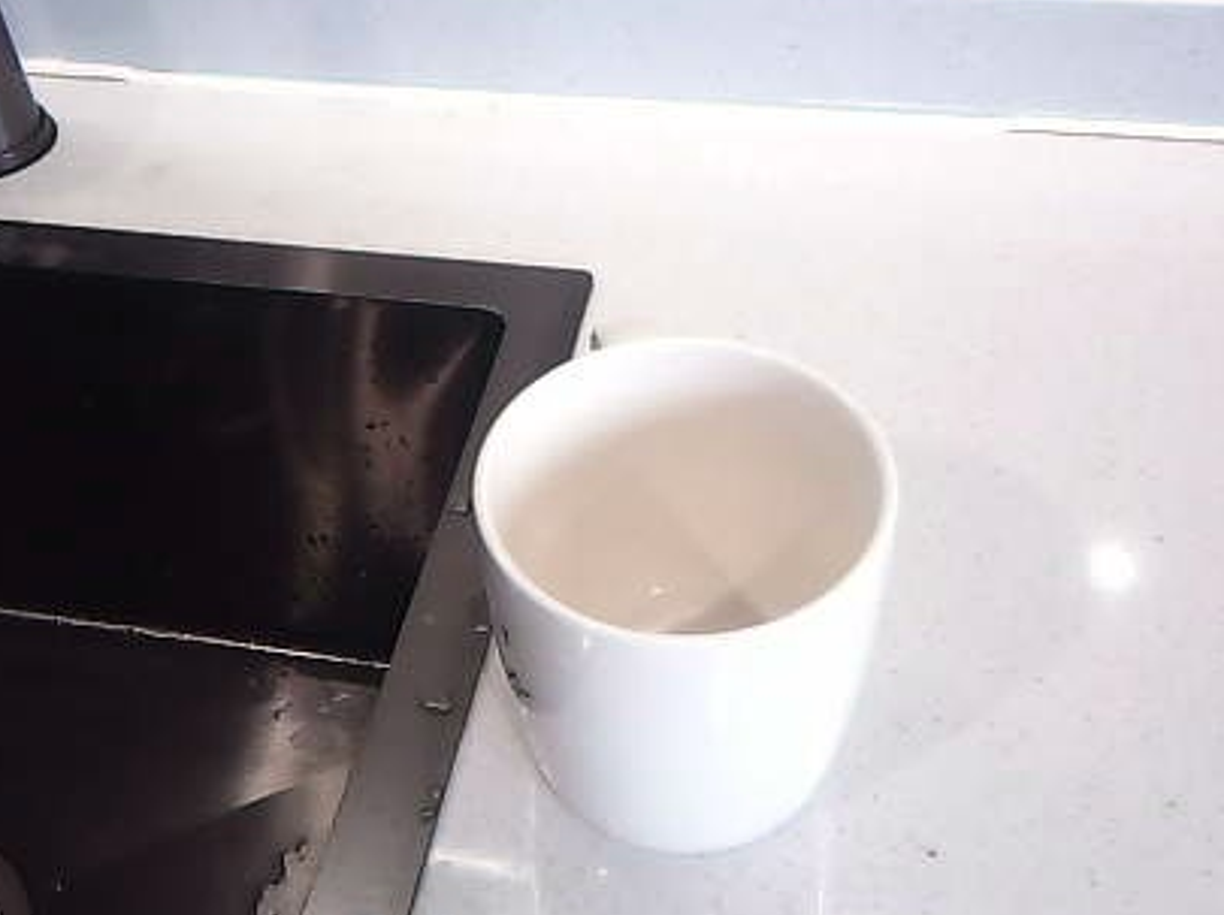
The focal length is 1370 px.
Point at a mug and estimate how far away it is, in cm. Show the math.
Location: (681, 499)
Endpoints: (686, 339), (686, 850)
Apparent size = 850 - 339 = 511 px
True size ≈ 11.6 cm
Distance from the camera = focal length · true size / apparent size = 1370 · 11.6 / 511 = 31.1 cm
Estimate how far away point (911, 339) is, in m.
0.43
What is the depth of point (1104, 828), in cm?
31.8
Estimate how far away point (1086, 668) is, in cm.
34.8
